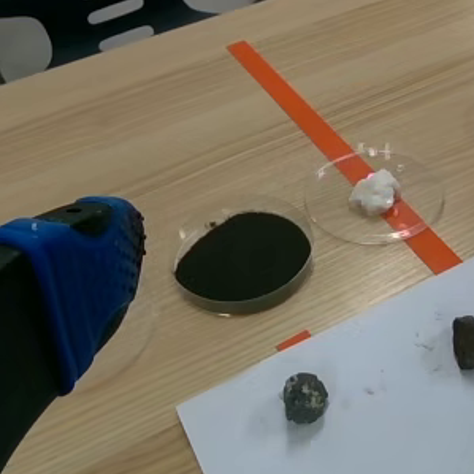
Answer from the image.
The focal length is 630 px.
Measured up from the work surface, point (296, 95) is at 0mm.
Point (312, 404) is 17mm above the work surface.
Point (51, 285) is 218mm above the work surface.
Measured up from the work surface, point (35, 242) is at 224mm.
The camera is 283mm above the work surface.
